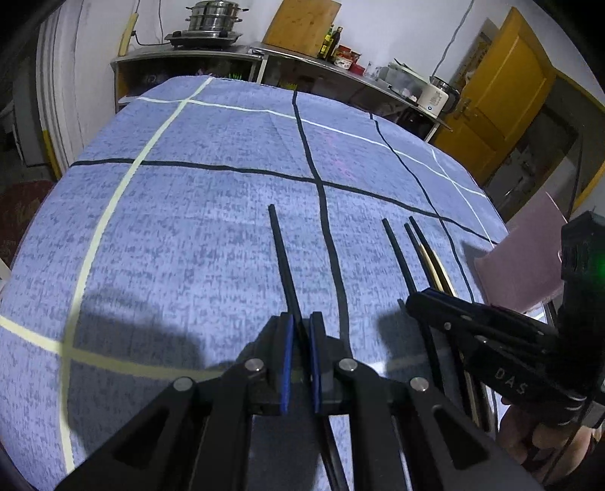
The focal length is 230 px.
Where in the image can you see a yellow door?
(503, 94)

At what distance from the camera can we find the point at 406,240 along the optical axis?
7.95 inches

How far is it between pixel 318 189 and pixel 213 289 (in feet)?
0.418

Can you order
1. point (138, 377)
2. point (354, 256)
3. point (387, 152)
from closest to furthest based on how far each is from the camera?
point (138, 377)
point (354, 256)
point (387, 152)

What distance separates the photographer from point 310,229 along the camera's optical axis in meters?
0.168

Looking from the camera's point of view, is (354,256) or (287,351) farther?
(354,256)

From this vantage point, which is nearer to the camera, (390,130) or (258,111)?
(258,111)

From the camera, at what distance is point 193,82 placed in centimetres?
28.1

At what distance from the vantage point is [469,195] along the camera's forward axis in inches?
14.95

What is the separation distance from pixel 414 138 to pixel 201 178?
0.464 meters

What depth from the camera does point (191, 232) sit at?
134 millimetres

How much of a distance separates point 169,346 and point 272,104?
333mm

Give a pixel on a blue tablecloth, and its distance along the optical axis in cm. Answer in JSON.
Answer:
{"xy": [189, 227], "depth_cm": 13.5}

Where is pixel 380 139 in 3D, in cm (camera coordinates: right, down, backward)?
(13.9, -20.7, -34.4)

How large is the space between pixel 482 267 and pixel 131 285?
34.1 cm

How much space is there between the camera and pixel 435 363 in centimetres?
13.8

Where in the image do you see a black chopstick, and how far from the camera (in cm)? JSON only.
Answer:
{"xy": [282, 257], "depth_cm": 14.7}

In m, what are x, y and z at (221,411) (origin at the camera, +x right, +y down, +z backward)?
(-0.023, 0.045, -0.055)

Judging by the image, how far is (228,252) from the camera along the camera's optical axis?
0.445 ft

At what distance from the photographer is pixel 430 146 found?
1.457 feet
